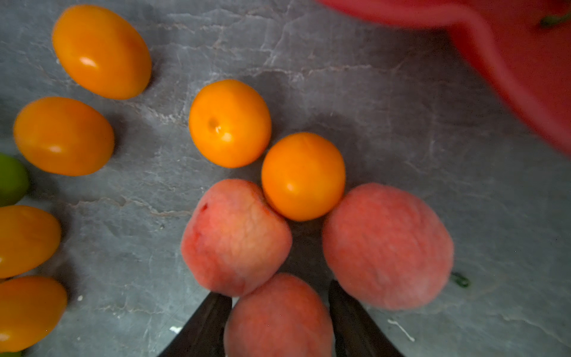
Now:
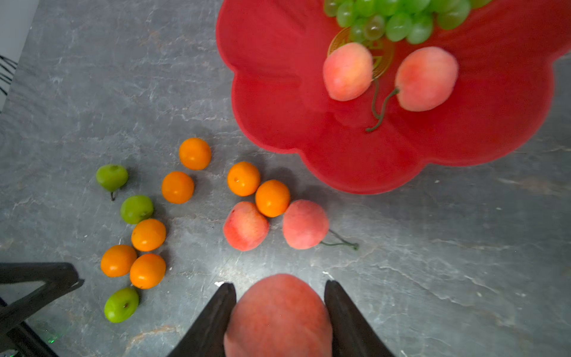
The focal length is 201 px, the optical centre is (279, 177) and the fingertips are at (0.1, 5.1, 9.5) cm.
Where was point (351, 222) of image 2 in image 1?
[460, 228]
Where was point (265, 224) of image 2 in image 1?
[284, 235]
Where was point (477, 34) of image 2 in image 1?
out of view
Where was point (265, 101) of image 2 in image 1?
out of view
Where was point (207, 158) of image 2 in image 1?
[137, 72]
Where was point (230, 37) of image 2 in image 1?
out of view
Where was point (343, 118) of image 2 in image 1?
out of view
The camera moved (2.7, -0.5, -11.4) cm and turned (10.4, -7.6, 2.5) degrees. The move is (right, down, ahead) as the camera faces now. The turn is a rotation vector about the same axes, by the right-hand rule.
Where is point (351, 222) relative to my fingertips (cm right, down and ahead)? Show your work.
In image 1: (460, 228)
Lens distortion: small
Without the rotation = (460, 228) rotated by (-10.4, 7.6, -2.5) degrees = (535, 270)
Shift in x = 535 − 351 = 184 px
Pixels from centre = 535 − 279 = 256 px
Depth = (focal length × move right − pixels from centre × move ahead) ÷ shift = (201 × 2.7 − 256 × (-11.4)) ÷ 184 = (542.7 − (-2918.4)) ÷ 184 = 3461.1 ÷ 184 = 18.8 cm
Right of the camera ≈ 6.8 cm
Down from the camera ≈ 3.9 cm
Offset = (right, down, depth) − fingertips = (6.8, 3.9, 18.8) − (0.1, 5.1, 9.5) = (6.7, -1.2, 9.3) cm
Between the fingers? no
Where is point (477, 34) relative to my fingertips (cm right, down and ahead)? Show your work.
In image 1: out of view, so can't triangulate
Depth ≈ 15.8 cm
Right of the camera ≈ 15.7 cm
Down from the camera ≈ -10.6 cm
Offset = (right, down, depth) − fingertips = (15.7, -10.6, 15.8) − (0.1, 5.1, 9.5) = (15.6, -15.7, 6.3) cm
Between the fingers? no
